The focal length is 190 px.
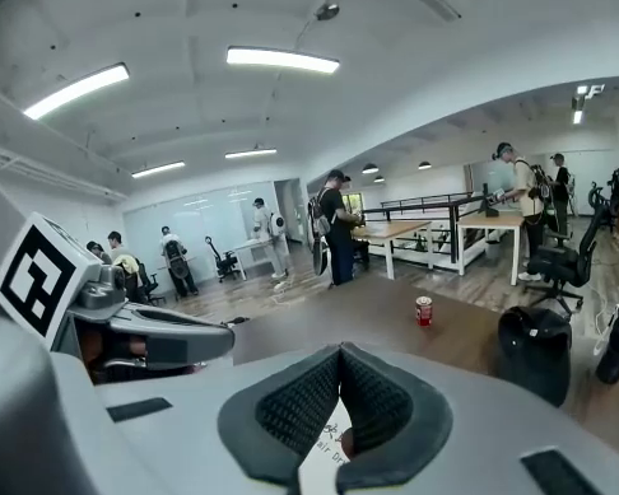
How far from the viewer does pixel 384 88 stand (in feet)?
7.833

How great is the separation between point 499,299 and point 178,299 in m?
5.390

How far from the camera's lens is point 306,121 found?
4.479m

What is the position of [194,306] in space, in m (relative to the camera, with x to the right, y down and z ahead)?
(-2.154, 1.060, 3.320)

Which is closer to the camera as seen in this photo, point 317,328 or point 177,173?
point 317,328

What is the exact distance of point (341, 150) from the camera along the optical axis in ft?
12.710

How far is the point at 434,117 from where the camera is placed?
1.860 meters

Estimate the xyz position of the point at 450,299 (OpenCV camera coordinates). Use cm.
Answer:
(53.2, 20.4, 60.2)

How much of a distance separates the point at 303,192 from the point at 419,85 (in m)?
4.369

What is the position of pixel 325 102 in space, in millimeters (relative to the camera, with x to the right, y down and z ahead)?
(245, -3177, 3636)

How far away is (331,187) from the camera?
2.145m

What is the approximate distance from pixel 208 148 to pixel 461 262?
19.995 feet

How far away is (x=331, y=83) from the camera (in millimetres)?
2945

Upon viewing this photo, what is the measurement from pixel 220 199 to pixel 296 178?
231.6 centimetres

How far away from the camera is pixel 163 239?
403.2 centimetres

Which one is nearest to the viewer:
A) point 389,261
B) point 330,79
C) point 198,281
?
point 389,261

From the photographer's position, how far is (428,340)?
0.459 meters

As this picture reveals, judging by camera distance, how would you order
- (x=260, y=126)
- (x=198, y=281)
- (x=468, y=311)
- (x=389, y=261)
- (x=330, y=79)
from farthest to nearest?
(x=198, y=281) > (x=260, y=126) > (x=330, y=79) > (x=389, y=261) > (x=468, y=311)

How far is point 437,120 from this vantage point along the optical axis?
186.6 centimetres

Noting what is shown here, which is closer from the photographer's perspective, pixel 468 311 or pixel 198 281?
pixel 468 311

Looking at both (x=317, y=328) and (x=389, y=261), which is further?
(x=389, y=261)

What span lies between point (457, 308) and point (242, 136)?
574.4 cm

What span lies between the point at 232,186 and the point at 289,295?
12.113ft
